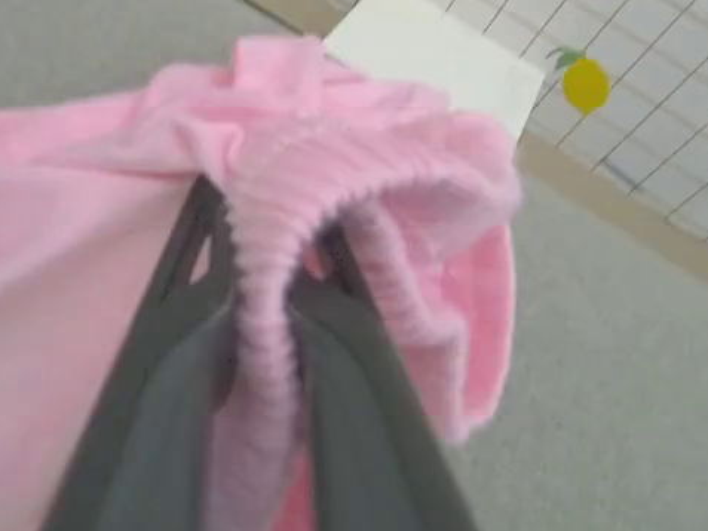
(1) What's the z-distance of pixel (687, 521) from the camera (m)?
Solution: 0.282 m
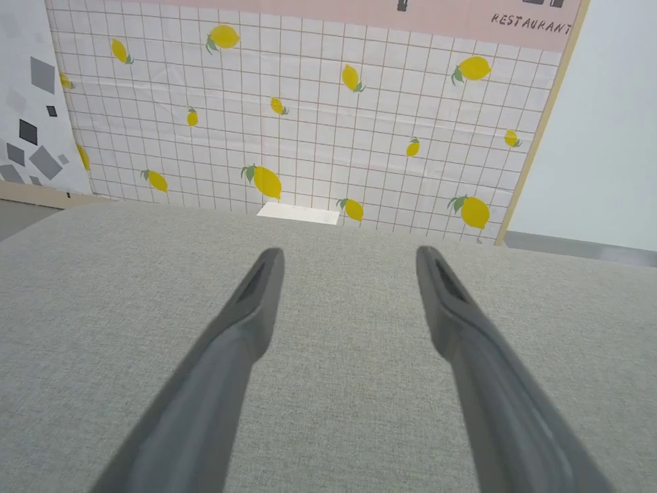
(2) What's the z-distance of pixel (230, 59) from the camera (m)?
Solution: 0.741 m
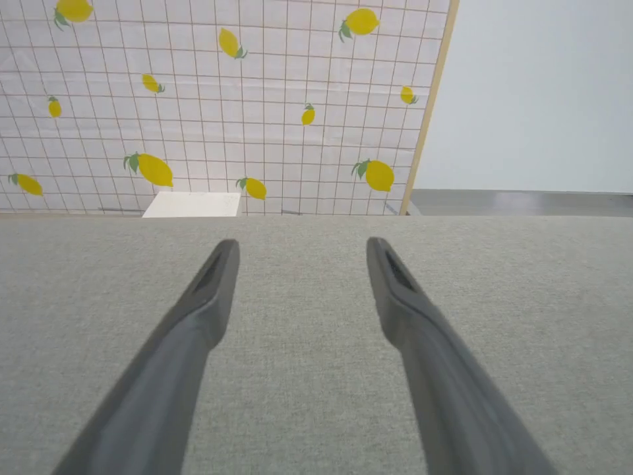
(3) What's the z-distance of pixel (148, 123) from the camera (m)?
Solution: 0.672 m
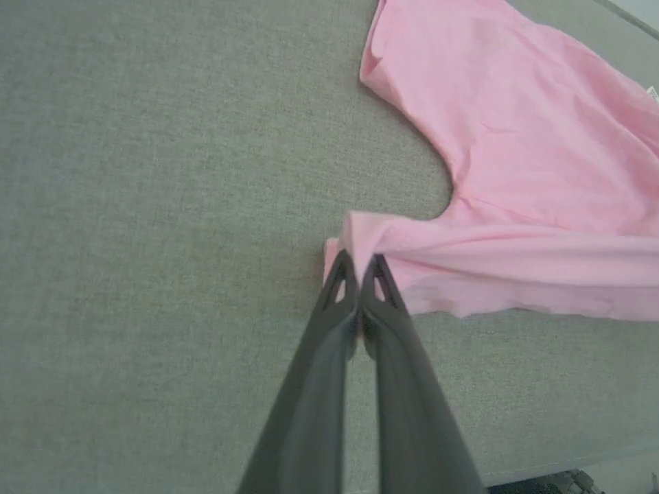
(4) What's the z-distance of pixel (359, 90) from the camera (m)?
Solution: 0.209 m
